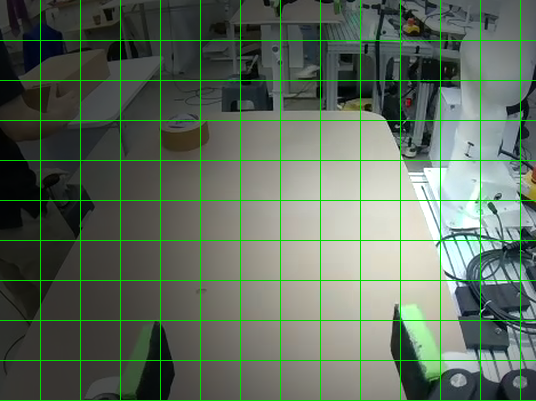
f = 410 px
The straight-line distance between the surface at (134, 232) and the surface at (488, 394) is 26 inches.
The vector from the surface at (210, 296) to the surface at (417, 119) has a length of 87 inches.
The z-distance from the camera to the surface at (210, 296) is 22 inches.
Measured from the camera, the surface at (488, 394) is 3 inches away.
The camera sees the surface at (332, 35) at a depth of 89 inches.
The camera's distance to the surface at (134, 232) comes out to 27 inches.
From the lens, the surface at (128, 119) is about 124 inches away.
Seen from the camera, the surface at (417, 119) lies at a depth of 95 inches.
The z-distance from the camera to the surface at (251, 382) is 18 inches.
